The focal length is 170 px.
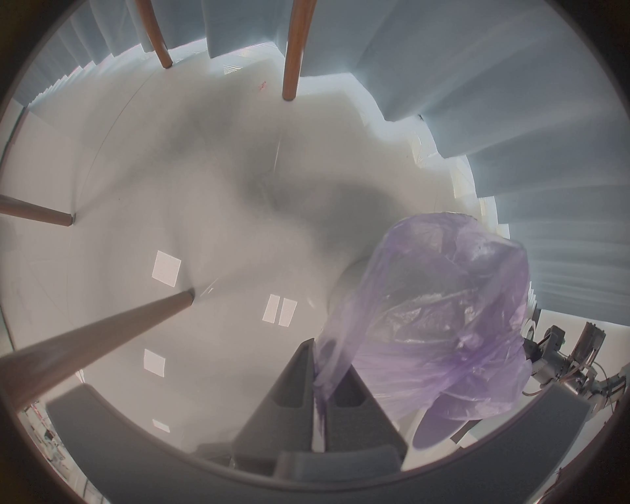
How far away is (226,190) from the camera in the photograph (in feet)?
0.828

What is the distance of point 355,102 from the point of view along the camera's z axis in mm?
301

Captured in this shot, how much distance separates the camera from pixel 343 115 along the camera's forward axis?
29.6cm

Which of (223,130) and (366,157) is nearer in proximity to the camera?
(223,130)

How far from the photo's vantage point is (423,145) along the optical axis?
34.9 cm

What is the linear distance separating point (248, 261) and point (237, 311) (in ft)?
0.287

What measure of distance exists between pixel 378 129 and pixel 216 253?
0.416m

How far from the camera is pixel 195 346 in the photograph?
0.239 m

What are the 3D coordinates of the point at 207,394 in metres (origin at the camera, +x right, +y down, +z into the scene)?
(-0.215, 0.283, 0.242)

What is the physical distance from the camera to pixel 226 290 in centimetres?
25.8

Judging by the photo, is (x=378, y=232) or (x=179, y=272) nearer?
(x=179, y=272)

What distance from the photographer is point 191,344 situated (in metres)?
0.237

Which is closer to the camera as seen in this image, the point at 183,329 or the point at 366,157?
the point at 183,329

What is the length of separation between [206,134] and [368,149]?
31.6 centimetres

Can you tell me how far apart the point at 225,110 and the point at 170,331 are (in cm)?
41.5

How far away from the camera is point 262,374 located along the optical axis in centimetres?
27.4

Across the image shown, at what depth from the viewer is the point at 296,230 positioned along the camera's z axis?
28.6cm

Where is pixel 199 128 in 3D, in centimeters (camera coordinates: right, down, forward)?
(-20.9, -22.5, 22.6)

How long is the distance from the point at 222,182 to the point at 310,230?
17.0 centimetres

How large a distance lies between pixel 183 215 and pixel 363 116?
40.8cm

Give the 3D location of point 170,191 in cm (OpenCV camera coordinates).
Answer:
(-24.3, -10.4, 22.3)
